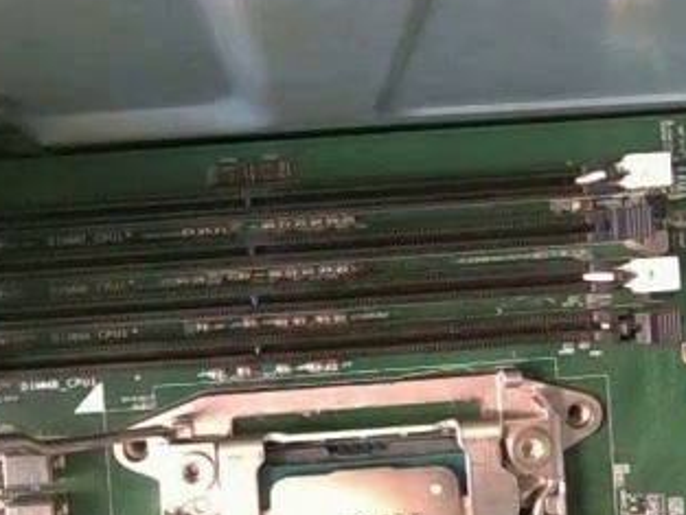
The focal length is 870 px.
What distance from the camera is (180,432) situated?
7.11 inches

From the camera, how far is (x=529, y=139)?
18.6 cm

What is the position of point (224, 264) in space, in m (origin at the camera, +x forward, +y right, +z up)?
(0.182, -0.025, -0.001)

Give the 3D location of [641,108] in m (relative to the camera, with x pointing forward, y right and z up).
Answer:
(0.187, 0.064, 0.032)

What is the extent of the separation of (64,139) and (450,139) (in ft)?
0.27

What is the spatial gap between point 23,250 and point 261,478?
0.07 metres

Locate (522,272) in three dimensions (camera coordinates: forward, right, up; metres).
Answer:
(0.183, 0.038, -0.003)

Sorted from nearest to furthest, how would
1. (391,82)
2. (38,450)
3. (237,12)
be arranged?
1. (237,12)
2. (391,82)
3. (38,450)

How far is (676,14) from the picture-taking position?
0.12 m

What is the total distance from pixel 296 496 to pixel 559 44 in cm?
10.1

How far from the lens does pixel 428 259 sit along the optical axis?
0.602ft

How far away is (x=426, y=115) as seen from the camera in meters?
0.18

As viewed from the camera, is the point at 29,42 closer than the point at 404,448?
Yes

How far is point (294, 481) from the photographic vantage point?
0.575 ft

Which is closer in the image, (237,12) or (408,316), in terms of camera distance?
(237,12)

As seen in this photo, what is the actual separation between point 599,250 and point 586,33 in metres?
0.07

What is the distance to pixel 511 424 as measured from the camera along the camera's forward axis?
179 mm

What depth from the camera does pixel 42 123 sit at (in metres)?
0.17

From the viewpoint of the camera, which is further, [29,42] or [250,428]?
[250,428]

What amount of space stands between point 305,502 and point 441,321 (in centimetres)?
4.7

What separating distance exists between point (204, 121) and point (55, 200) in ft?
0.12

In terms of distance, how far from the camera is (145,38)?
0.12 meters

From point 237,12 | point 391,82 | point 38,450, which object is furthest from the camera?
point 38,450
